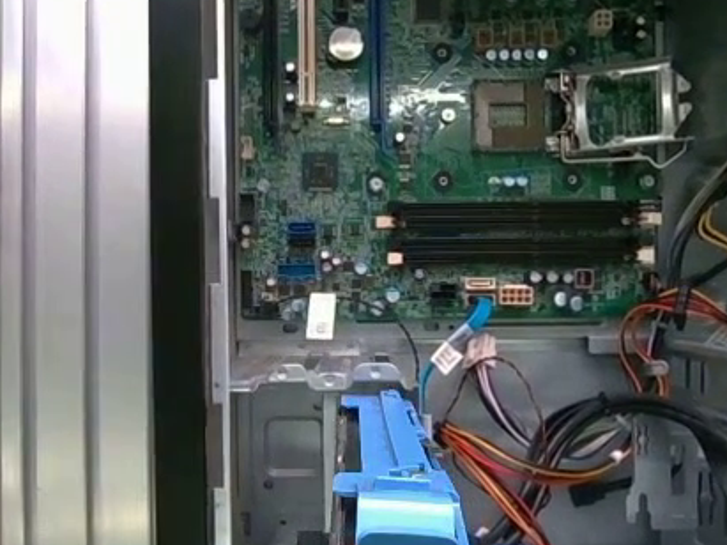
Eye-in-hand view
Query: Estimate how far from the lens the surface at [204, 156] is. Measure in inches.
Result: 10.1 in
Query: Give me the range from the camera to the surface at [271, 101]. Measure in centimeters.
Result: 40.6 cm
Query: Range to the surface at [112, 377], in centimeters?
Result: 42.6 cm
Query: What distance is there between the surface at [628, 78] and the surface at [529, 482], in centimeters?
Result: 23.6 cm
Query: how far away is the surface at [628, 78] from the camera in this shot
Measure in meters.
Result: 0.411 m
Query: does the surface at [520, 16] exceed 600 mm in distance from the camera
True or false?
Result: False
